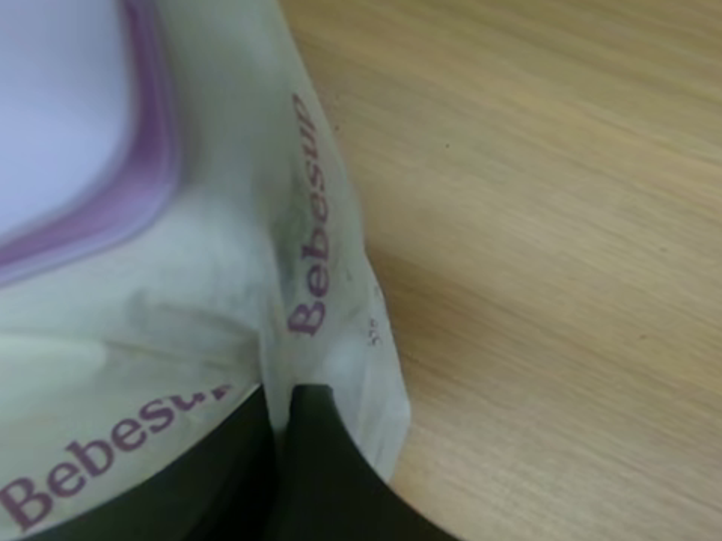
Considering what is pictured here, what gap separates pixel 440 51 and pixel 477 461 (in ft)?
0.429

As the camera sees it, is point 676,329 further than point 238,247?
Yes

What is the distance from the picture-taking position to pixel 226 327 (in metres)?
0.142

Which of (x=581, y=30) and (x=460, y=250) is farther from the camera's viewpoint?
(x=581, y=30)

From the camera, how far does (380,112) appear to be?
0.616 feet

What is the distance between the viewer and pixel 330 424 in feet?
0.326

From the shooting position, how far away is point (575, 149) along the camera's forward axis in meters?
0.186

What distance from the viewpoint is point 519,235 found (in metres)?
0.177

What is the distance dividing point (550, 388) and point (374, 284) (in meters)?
0.057

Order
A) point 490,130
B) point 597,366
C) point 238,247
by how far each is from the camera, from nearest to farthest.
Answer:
point 238,247 → point 597,366 → point 490,130

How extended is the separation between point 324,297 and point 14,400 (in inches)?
3.37

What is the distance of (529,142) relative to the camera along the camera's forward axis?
0.612ft

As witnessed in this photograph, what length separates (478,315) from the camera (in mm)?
169

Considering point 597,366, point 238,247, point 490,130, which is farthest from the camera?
point 490,130

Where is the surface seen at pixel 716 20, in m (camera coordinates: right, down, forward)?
(0.126, -0.089, 0.204)

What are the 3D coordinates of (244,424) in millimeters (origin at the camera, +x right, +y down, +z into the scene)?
(-20, 26, 100)

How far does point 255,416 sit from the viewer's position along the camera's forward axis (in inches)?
4.05

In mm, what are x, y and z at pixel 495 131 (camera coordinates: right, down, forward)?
(43, -45, 187)

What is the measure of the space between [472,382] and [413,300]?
0.091ft

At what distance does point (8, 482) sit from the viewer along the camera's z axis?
139mm

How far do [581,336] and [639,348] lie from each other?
17 mm

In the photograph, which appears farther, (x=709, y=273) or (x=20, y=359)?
(x=709, y=273)

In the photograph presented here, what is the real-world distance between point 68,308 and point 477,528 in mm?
120
